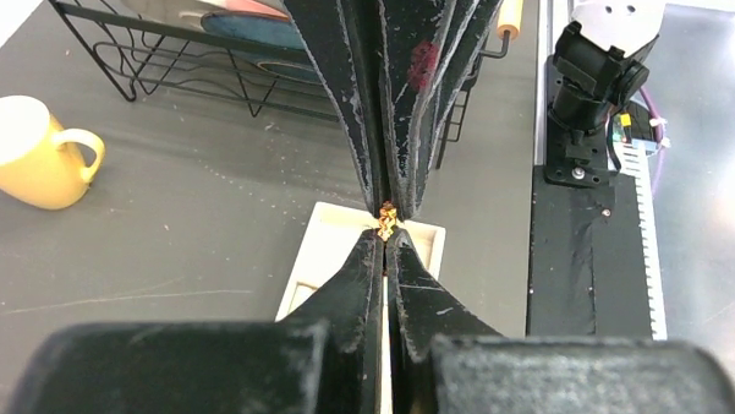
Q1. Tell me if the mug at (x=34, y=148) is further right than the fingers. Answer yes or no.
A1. no

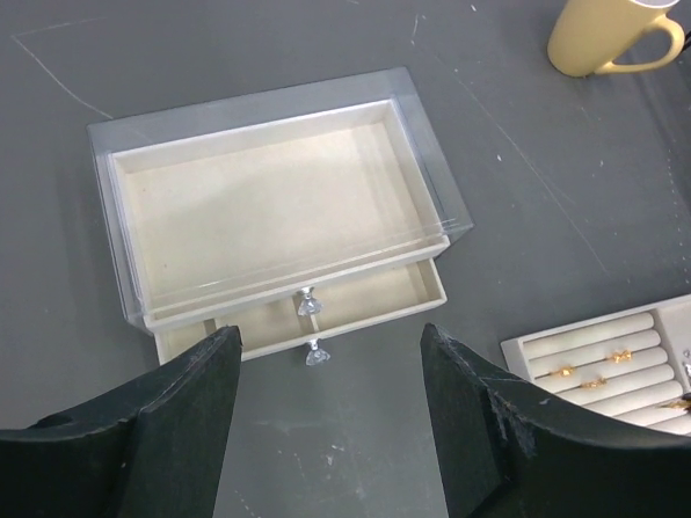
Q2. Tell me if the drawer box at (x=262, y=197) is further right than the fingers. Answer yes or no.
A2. no

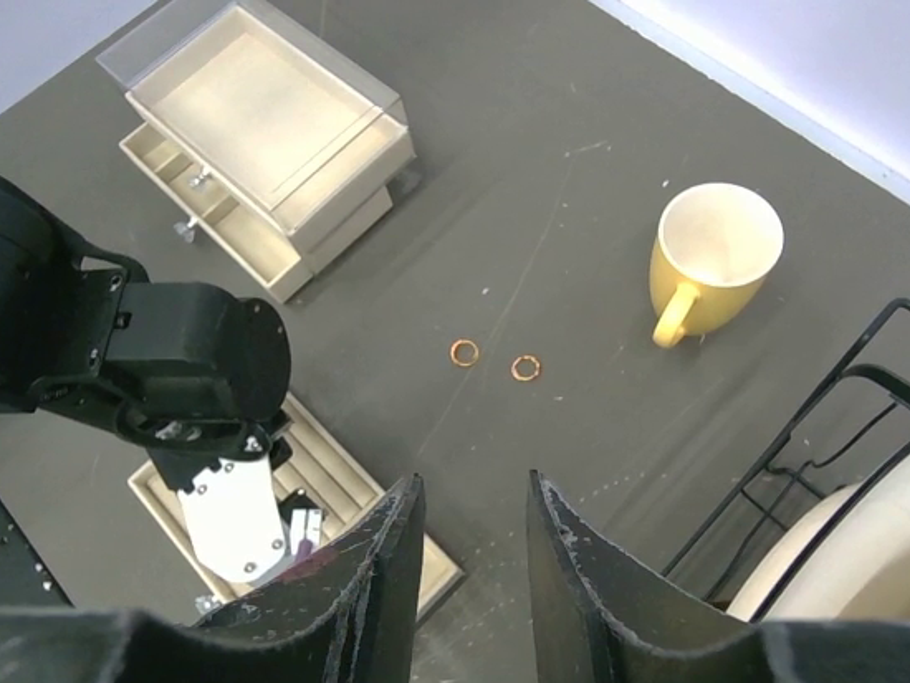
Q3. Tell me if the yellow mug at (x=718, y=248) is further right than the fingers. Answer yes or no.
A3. yes

